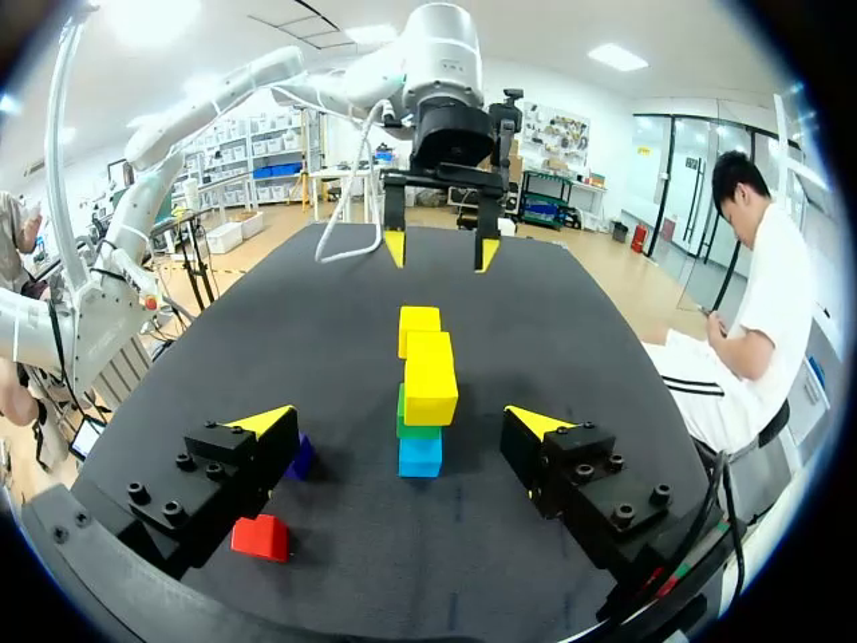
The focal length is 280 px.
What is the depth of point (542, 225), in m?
3.67
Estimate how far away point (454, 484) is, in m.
0.19
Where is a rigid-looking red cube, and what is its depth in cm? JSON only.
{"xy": [260, 529], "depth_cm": 11.8}
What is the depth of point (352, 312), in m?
0.37
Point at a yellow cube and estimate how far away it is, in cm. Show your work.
Location: (430, 378)
Opposite edges: (431, 359), (431, 425)
Size in the image = 425 - 359 = 66 px
Actual size ≈ 4.2 cm
Distance = focal length · actual size / size in the image = 280 · 4.2 / 66 = 17.8 cm
